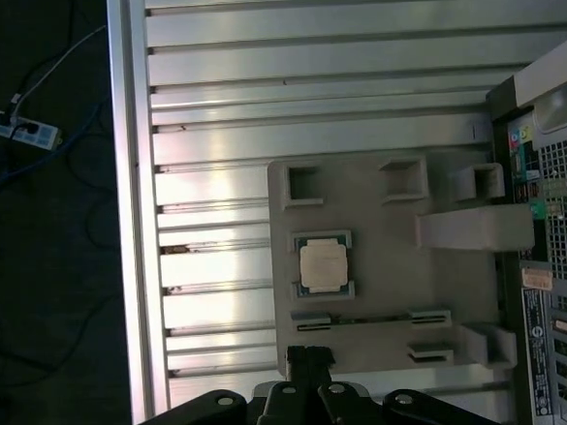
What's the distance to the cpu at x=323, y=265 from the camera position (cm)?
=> 35.3
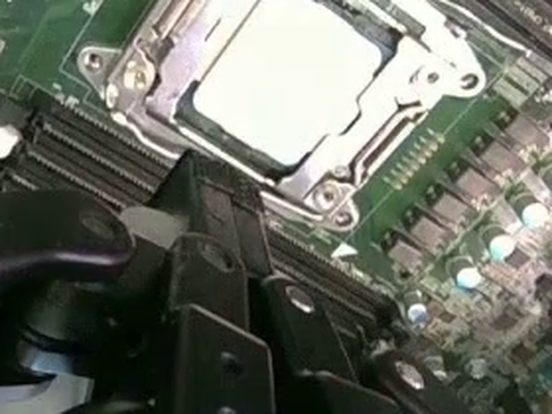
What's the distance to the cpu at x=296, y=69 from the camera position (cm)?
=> 22.7
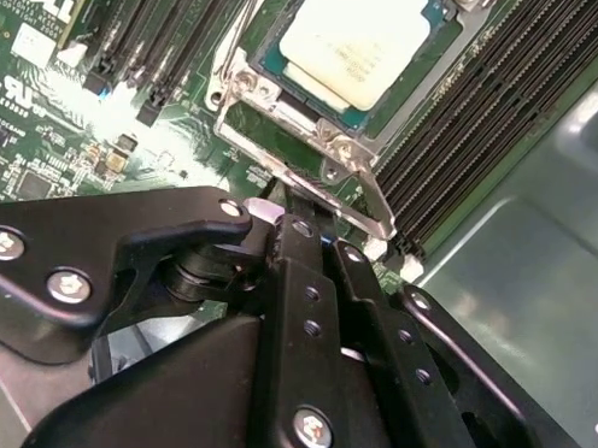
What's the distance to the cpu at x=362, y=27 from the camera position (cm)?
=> 17.1
